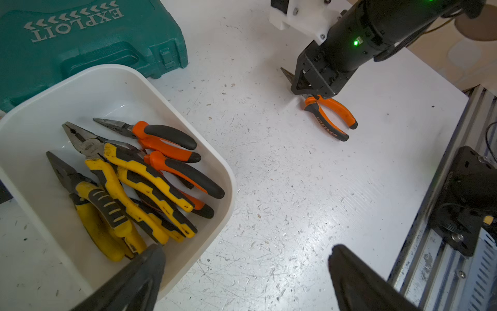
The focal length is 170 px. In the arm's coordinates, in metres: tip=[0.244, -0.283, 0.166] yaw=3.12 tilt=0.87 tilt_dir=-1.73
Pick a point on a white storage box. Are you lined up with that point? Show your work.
White storage box: at (109, 91)
Going straight down, the gripper lands at: (230, 239)
Gap right in the image ≈ -0.174 m
Gap up in the image ≈ 0.177 m
Image right, in the arm's axes = (cos(yaw), sin(yaw)) = (cos(3.12), sin(3.12)) = (-1.000, 0.022)
Image up, in the arm's axes = (-sin(yaw), cos(yaw)) = (-0.022, -1.000)
Move = gap right · image right + gap up · image up = -0.174 · (-1.000, 0.022) + 0.177 · (-0.022, -1.000) = (0.170, -0.181) m
Target = tip + move = (0.244, -0.283) + (0.170, -0.181) = (0.414, -0.464) m
Length of the move = √(0.170² + (-0.181)²) = 0.248 m
Lined up (within 0.02 m)? 0.248 ≥ 0.02, so no
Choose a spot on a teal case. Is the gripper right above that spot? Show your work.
Teal case: at (59, 38)
Going straight down, the gripper lands at: (230, 239)
Gap right in the image ≈ -0.240 m
Gap up in the image ≈ 0.236 m
Image right, in the arm's axes = (cos(yaw), sin(yaw)) = (cos(3.12), sin(3.12)) = (-1.000, 0.022)
Image up, in the arm's axes = (-sin(yaw), cos(yaw)) = (-0.022, -1.000)
Move = gap right · image right + gap up · image up = -0.240 · (-1.000, 0.022) + 0.236 · (-0.022, -1.000) = (0.235, -0.241) m
Target = tip + move = (0.244, -0.283) + (0.235, -0.241) = (0.479, -0.524) m
Length of the move = √(0.235² + (-0.241)²) = 0.337 m
Lined up (within 0.02 m)? 0.337 ≥ 0.02, so no
